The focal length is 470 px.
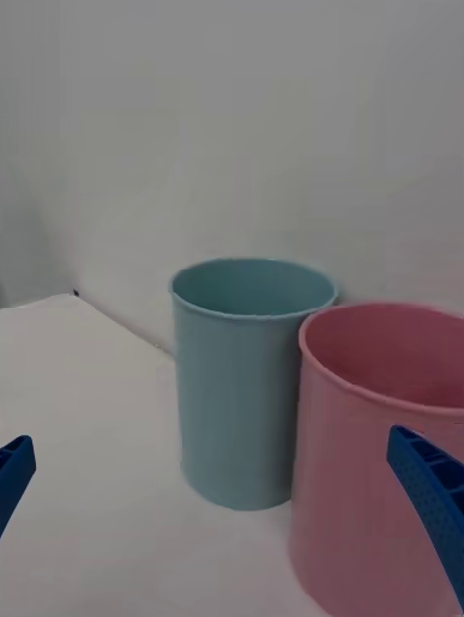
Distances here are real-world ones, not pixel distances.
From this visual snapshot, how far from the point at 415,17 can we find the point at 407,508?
36.6 centimetres

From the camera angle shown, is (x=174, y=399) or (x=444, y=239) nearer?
(x=444, y=239)

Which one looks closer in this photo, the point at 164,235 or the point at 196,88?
the point at 196,88

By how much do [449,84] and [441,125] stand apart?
0.029m

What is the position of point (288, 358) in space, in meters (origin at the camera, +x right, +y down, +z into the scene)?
(0.049, 0.044, 0.418)

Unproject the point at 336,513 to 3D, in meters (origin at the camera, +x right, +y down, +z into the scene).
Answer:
(0.077, 0.151, 0.348)

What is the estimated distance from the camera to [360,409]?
11.86 inches

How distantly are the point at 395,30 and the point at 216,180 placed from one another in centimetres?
26.1

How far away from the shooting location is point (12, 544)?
431 millimetres

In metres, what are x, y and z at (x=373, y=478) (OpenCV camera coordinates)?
(0.093, 0.113, 0.314)

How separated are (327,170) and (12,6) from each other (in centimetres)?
81.3

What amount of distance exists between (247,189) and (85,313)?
50.7 centimetres

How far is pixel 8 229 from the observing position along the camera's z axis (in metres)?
1.242

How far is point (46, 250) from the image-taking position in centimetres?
107.3

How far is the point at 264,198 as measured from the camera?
53.7cm

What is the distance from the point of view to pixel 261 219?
21.50 inches

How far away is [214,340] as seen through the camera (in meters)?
0.415

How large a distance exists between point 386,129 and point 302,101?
9.9cm

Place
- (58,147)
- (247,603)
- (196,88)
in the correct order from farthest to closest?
(58,147) → (196,88) → (247,603)

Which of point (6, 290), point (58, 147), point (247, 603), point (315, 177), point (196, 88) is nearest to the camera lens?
point (247, 603)

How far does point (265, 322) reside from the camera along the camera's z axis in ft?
1.306

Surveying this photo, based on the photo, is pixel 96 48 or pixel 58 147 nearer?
pixel 96 48

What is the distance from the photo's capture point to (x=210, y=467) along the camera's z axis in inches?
18.81
